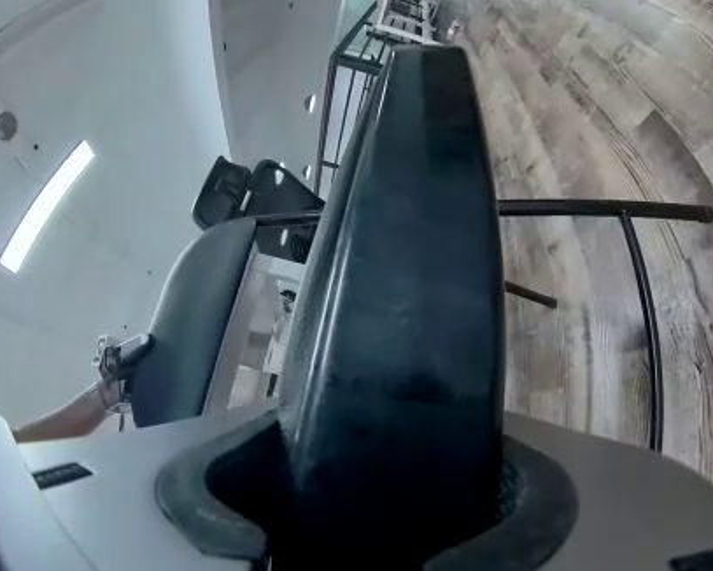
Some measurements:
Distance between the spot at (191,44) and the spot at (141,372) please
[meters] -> 3.05 m
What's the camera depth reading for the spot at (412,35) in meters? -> It's about 1.93 m away.
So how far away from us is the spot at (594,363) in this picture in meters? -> It's 0.41 m away.
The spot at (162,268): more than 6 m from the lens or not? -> no
